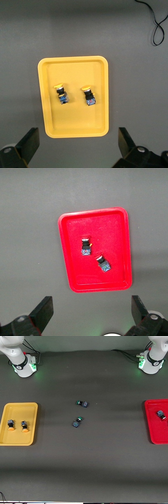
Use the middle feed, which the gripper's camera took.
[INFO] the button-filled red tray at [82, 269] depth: 23.2 in
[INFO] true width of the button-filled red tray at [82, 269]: 10.6 in
